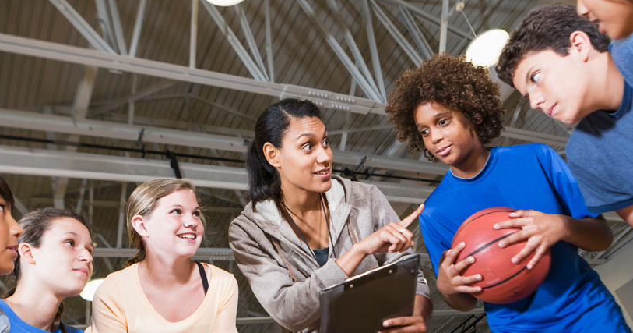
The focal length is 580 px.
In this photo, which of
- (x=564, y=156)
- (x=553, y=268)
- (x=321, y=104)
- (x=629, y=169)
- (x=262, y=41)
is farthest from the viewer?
(x=564, y=156)

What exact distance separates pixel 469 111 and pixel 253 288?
1.40 meters

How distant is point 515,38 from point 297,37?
6.08 m

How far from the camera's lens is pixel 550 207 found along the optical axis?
8.04 feet

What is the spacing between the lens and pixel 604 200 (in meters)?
2.10

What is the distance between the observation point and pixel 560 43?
2.25 m

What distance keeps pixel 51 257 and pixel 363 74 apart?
6214 millimetres

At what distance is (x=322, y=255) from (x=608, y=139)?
1.18 meters

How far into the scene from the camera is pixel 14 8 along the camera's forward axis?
6.61 metres

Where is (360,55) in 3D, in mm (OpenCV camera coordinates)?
(552, -1400, 7391)

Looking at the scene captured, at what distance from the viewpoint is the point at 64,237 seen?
8.48ft

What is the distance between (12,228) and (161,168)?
16.1 ft

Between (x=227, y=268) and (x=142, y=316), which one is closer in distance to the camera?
(x=142, y=316)

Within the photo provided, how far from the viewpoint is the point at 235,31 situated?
7.99 m

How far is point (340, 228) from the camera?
249 cm

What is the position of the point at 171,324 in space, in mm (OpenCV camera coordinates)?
(-616, 669, 2422)

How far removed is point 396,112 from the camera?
3.15 m

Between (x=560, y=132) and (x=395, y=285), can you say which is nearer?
(x=395, y=285)

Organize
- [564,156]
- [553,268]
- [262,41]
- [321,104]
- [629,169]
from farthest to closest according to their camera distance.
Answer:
1. [564,156]
2. [262,41]
3. [321,104]
4. [553,268]
5. [629,169]

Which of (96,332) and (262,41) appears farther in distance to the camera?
(262,41)

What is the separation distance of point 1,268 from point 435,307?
14183 millimetres

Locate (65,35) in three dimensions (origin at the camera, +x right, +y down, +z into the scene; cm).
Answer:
(-308, -160, 711)

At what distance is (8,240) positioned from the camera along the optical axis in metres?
1.94
